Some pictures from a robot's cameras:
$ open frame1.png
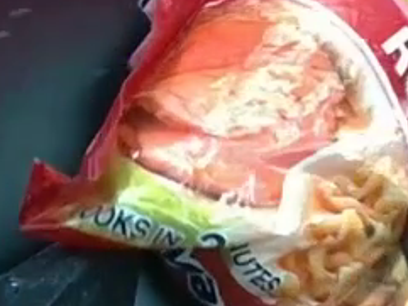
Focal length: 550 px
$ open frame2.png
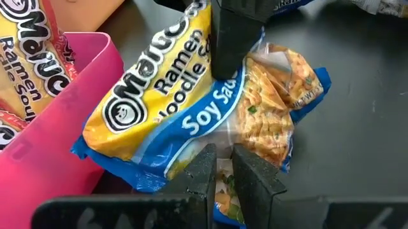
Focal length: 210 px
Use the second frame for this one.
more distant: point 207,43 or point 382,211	point 207,43
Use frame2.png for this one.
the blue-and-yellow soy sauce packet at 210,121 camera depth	10 cm
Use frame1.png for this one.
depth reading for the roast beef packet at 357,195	10 cm
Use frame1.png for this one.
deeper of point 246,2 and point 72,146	point 72,146
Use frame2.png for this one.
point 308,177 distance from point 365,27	17 cm
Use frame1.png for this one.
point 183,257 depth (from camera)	10 cm
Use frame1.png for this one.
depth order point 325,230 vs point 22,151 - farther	point 22,151
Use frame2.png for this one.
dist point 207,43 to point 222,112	4 cm
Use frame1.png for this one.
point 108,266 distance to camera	9 cm
